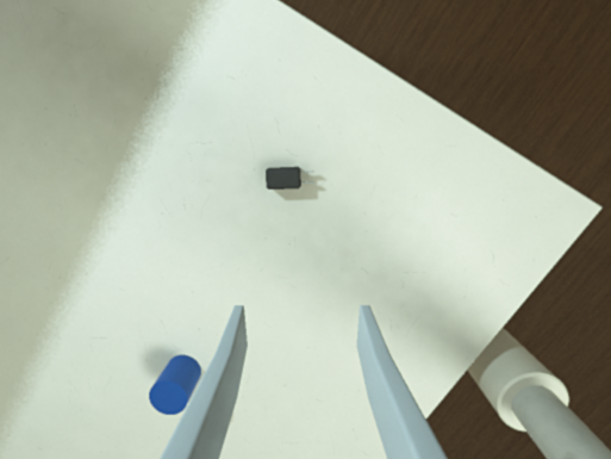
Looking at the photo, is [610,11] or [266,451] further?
[610,11]

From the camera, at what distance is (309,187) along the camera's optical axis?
40.2 cm

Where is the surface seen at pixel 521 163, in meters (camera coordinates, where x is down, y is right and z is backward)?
(-0.079, 0.256, -0.390)

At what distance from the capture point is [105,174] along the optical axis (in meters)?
0.404

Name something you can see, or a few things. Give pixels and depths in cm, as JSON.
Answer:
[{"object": "cylinder", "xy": [175, 385], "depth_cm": 41.4}, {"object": "plug", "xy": [285, 178], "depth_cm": 37.8}]

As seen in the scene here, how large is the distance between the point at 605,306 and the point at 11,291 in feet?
5.951

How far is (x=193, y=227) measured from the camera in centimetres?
41.8

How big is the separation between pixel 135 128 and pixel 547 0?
1361 millimetres

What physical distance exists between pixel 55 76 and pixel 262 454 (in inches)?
23.26

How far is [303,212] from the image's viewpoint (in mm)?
410

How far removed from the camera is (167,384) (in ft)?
1.356

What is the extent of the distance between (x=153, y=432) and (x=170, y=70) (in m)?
0.516

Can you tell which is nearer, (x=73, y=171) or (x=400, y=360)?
(x=73, y=171)

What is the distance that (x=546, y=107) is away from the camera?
3.735ft

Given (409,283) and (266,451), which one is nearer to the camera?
(409,283)

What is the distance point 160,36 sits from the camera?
0.363m

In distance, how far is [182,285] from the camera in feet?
1.438

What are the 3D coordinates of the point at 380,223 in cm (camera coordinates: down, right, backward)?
(-0.9, 9.5, -41.2)
